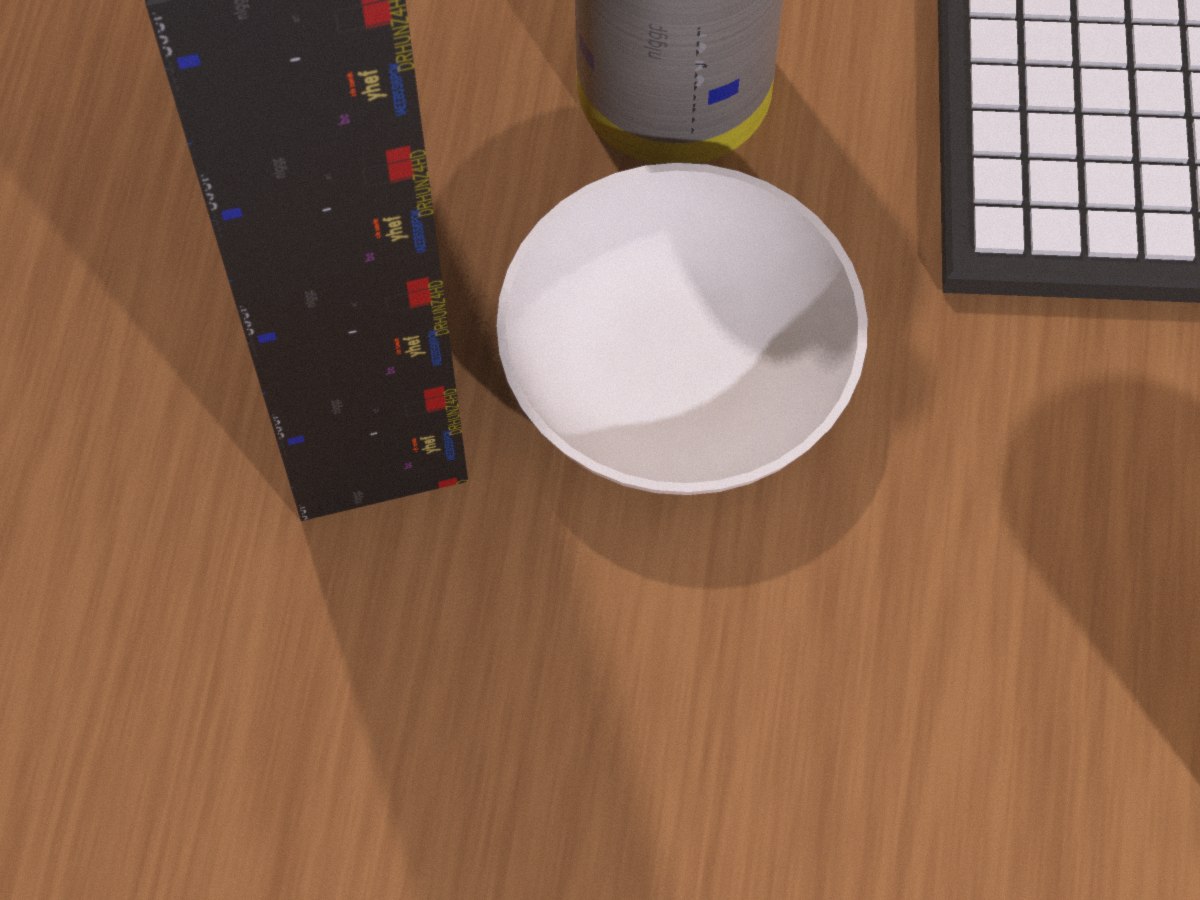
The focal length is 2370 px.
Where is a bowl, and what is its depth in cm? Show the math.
Position in the image: (682, 328)
Edges: (497, 329), (866, 329)
Size in the image = 866 - 497 = 369 px
Actual size: about 11.9 cm
Distance from the camera = focal length * actual size / size in the image = 2370 * 11.9 / 369 = 76.4 cm
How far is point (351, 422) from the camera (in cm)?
71.6
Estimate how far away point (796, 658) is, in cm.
75.2
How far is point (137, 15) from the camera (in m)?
0.85
